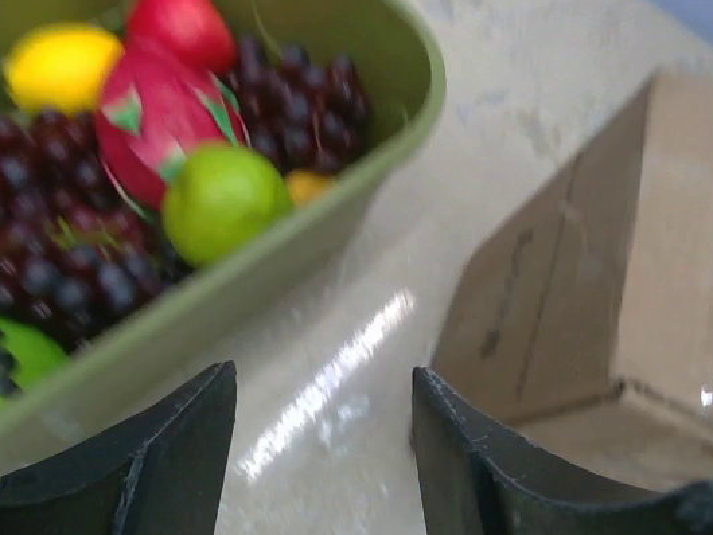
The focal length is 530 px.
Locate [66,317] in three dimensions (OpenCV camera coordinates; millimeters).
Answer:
(-163, 28, 291)

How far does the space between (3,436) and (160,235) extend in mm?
180

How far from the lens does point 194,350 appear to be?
0.34m

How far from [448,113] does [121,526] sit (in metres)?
0.50

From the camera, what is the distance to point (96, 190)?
34.5 cm

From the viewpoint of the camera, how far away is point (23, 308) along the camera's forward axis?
0.28 metres

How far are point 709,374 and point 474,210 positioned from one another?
0.30m

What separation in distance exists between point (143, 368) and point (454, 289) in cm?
25.3

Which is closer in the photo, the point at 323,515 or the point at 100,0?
the point at 323,515

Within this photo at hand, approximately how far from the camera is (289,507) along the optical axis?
1.115 ft

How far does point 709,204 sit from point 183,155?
275 millimetres

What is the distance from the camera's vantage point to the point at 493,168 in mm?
497

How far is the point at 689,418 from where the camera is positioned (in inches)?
6.84

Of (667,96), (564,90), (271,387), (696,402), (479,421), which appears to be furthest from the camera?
(564,90)

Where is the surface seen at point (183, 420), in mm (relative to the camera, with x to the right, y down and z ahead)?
(-33, 29, 99)

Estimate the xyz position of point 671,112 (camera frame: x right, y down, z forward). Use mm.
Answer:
(142, -70, 238)

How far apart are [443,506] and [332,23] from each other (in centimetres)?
33.3

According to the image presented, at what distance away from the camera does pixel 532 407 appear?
0.703ft

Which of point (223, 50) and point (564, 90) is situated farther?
point (564, 90)

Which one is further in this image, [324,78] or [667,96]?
[324,78]

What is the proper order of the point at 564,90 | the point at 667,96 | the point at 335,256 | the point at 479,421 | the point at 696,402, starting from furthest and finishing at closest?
the point at 564,90
the point at 335,256
the point at 667,96
the point at 696,402
the point at 479,421

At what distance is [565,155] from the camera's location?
0.52m

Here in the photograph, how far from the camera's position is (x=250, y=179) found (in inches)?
11.16
